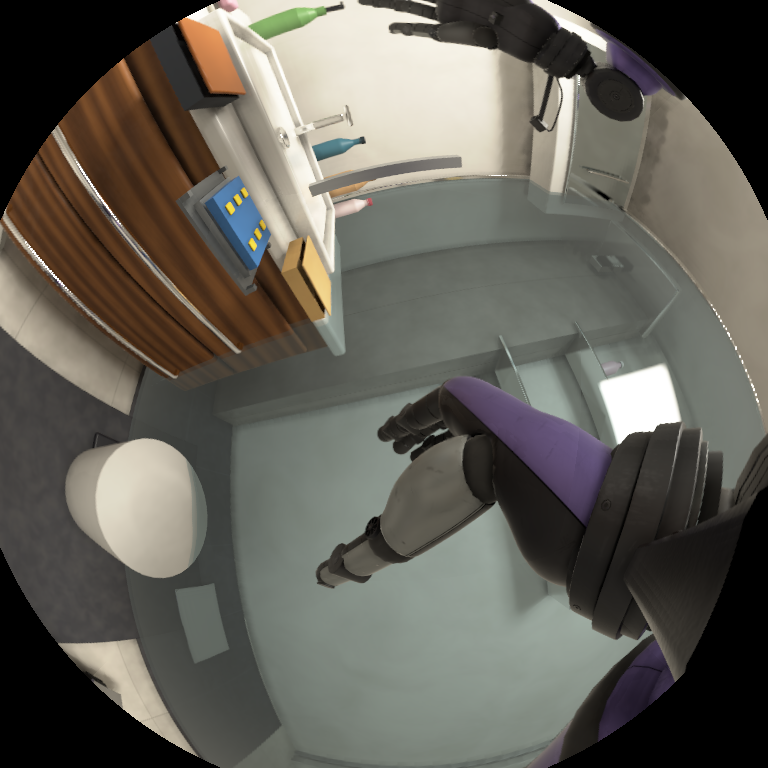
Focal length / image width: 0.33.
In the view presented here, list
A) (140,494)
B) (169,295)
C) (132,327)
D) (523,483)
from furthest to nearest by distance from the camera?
(132,327) > (169,295) > (140,494) > (523,483)

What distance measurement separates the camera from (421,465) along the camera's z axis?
0.431ft

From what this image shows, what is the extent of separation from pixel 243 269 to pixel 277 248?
186 millimetres

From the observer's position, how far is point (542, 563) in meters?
0.067

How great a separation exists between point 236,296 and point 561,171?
1292 millimetres

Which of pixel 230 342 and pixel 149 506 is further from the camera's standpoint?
pixel 230 342

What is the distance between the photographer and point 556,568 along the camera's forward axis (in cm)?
6.2

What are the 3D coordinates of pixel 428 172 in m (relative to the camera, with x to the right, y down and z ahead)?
(0.197, -0.934, 0.822)

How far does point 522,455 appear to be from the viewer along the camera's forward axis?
9.2cm

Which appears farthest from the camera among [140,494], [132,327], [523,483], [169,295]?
[132,327]

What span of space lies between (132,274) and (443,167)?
1.854ft

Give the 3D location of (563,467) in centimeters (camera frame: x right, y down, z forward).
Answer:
(6.6, 3.1, 7.3)

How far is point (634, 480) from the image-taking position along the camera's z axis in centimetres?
4.7

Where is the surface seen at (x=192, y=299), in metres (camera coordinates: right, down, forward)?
(-0.394, -0.174, 0.392)

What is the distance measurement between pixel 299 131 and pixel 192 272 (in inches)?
18.09

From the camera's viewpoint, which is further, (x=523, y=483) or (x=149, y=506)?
(x=149, y=506)

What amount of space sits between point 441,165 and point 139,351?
706 millimetres

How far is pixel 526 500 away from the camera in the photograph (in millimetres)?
79

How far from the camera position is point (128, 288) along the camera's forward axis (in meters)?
0.302

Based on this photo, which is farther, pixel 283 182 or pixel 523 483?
pixel 283 182

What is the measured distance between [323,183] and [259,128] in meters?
0.242

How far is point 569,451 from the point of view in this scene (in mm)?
77

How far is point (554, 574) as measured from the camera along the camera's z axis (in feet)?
0.209
